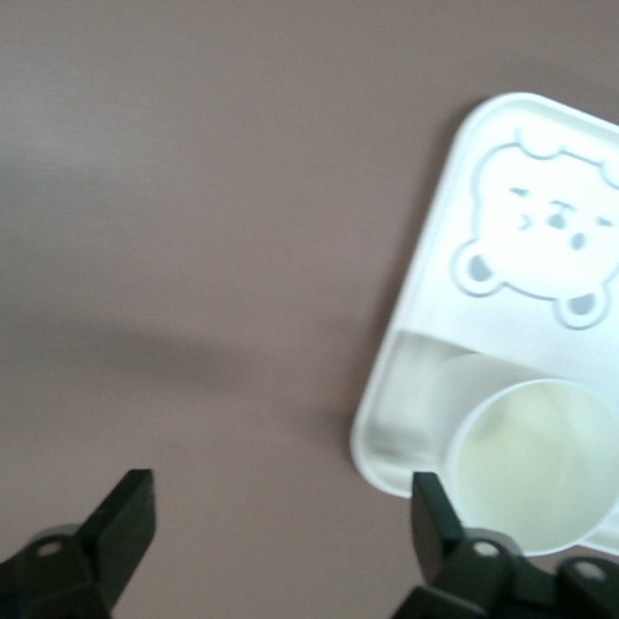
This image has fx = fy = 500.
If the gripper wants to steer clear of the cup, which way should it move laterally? left
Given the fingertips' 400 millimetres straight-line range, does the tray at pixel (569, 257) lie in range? Yes
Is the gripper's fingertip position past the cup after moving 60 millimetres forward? No
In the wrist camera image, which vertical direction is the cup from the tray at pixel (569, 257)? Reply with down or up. down
